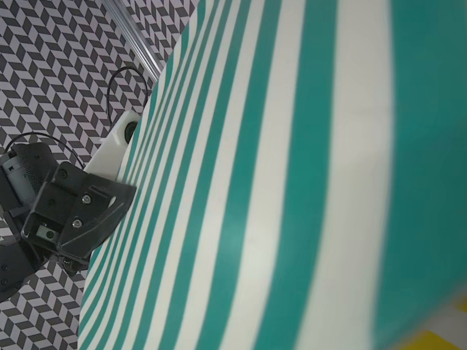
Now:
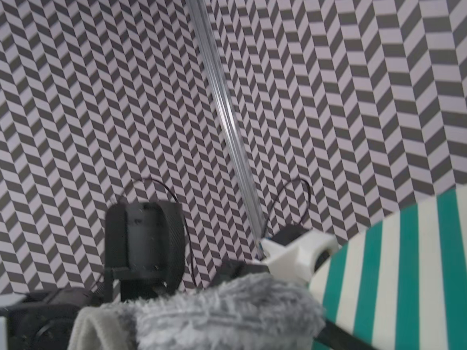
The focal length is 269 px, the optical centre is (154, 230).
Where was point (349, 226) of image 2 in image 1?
hidden
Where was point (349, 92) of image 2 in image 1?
out of view
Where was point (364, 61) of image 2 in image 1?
out of view
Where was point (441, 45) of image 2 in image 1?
out of view
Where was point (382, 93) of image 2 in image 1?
out of view
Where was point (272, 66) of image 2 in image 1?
out of view
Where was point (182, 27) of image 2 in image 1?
out of view
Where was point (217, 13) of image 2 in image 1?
out of view
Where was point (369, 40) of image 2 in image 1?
out of view
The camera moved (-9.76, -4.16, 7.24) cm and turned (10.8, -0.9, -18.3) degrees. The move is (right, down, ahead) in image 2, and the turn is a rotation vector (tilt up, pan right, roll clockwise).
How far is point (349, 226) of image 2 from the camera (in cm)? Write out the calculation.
Same point in image 1: hidden, so can't triangulate
Depth: about 49.7 cm
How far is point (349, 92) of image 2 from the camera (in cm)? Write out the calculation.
Same point in image 1: out of view, so can't triangulate
Depth: about 42.7 cm
